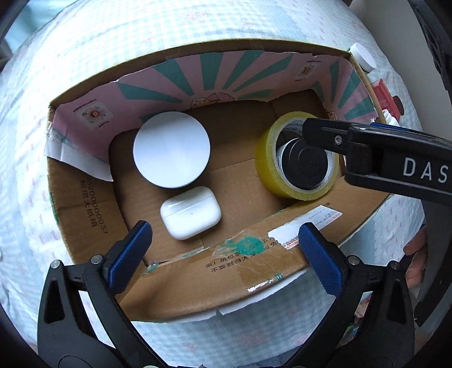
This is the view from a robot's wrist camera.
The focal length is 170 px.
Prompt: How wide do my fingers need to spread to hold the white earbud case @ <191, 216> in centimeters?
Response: 5.7

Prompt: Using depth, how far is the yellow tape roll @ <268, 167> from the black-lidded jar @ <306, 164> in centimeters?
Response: 4.1

